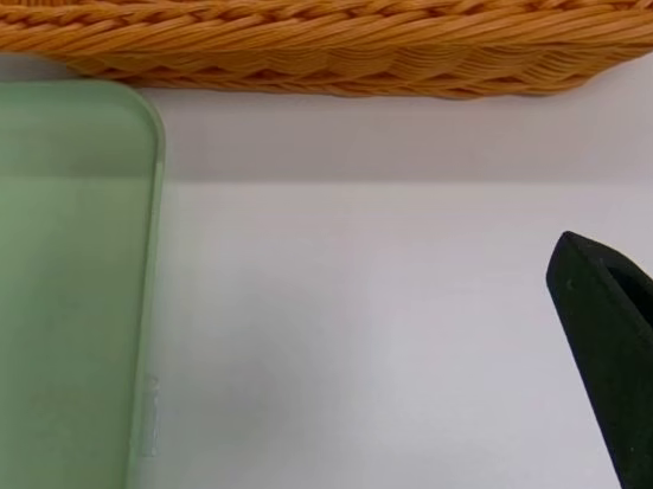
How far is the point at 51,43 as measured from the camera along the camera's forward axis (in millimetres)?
257

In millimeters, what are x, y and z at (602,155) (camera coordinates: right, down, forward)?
(110, -36, 342)

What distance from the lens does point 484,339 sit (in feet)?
1.01

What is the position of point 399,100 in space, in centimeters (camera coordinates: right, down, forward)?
(3.0, -6.2, 34.9)

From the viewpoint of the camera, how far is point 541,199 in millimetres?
332

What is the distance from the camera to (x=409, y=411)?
0.29 m

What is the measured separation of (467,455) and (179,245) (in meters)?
0.14

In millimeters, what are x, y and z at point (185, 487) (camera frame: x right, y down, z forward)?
(-53, 91, 278)

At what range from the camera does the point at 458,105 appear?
34.9 cm

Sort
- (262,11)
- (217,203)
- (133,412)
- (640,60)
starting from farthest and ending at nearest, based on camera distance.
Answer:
(640,60) > (217,203) > (133,412) > (262,11)

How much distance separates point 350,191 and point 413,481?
0.392ft

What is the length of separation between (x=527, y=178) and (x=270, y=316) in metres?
0.12

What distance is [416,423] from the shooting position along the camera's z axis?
293mm

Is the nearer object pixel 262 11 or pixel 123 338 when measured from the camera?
pixel 262 11

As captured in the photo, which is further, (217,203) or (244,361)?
(217,203)

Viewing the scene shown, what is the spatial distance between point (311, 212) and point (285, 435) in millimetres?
93

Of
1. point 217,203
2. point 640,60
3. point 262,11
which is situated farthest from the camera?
point 640,60

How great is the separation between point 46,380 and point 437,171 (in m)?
0.18

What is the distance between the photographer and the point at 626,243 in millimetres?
326

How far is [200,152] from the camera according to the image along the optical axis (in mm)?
335

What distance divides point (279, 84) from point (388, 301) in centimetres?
10.4

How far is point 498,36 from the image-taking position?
0.26m

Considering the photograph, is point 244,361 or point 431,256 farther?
point 431,256
